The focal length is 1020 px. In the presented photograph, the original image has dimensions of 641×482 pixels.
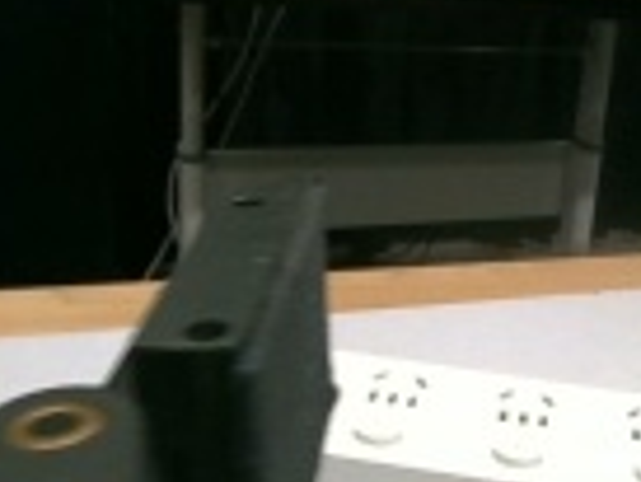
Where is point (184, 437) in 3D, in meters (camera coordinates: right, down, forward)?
(-0.011, 0.016, 0.084)

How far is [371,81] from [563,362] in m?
1.898

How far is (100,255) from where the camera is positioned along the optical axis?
2.137 meters

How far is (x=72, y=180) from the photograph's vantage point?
2.082m

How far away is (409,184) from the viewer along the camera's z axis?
6.472 ft

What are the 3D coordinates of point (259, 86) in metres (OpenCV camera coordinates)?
(-0.122, -0.330, 2.256)

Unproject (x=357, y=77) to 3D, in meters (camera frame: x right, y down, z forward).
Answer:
(0.091, -0.360, 2.280)

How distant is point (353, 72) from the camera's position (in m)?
2.275

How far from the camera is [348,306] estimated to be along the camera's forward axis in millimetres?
532

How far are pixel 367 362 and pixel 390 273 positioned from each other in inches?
9.05

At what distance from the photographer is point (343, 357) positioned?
1.173ft

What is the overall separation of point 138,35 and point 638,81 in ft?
4.044

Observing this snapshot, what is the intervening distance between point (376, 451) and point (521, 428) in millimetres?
50

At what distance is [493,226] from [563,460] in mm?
1984

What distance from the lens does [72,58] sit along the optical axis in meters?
2.014

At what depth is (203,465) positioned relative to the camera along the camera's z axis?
84 millimetres

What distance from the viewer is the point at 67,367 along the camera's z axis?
16.54 inches
